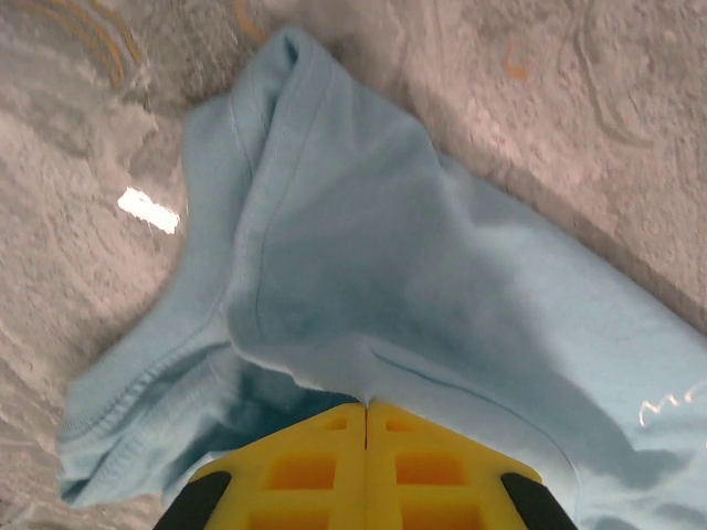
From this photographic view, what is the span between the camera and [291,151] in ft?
0.405

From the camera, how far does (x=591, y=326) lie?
16.9 centimetres

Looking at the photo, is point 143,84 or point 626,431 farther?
point 626,431

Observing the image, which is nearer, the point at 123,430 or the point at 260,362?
the point at 260,362

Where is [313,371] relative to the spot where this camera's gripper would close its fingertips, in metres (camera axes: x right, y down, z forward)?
(-0.017, 0.001, 0.055)

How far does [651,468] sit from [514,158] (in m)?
0.183

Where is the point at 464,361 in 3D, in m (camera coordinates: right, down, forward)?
(0.042, 0.038, 0.171)

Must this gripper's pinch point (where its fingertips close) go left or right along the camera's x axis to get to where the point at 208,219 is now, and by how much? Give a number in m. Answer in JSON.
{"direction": "left", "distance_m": 0.050}

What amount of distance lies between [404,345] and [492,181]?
0.218 ft

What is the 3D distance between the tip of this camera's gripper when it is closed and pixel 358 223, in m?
0.069

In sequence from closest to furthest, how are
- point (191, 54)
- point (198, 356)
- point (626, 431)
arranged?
point (191, 54) < point (198, 356) < point (626, 431)

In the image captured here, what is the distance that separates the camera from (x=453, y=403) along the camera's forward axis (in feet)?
0.555

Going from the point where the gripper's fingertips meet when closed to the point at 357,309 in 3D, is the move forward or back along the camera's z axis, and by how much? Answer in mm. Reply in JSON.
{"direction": "forward", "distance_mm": 64}

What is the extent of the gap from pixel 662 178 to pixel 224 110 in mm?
142

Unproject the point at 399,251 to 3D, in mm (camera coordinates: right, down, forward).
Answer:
(14, -5, 147)

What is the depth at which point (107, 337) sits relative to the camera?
16.7 centimetres

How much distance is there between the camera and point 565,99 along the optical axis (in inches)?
5.04

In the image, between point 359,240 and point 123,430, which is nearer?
point 359,240

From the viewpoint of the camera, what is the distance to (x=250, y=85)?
11.6cm

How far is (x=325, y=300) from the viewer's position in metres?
0.154

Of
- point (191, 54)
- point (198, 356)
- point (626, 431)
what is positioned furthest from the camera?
point (626, 431)

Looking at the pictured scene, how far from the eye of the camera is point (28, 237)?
5.57 inches

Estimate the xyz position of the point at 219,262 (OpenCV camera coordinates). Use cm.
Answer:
(-4.7, -0.1, 14.6)

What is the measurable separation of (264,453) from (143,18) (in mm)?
109

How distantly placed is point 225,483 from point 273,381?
0.362ft

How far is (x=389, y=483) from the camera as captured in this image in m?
0.061
